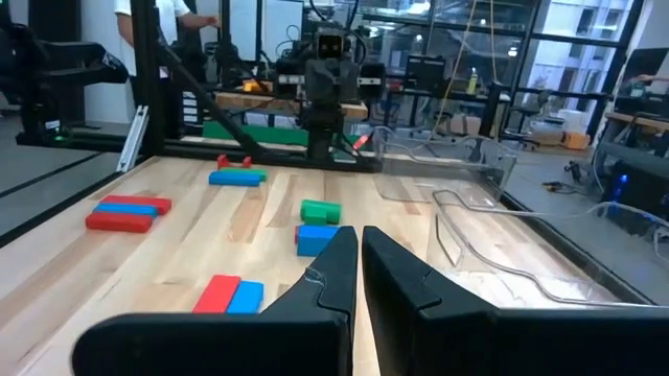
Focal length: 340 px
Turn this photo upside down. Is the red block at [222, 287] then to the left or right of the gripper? right
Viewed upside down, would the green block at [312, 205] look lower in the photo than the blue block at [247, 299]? yes
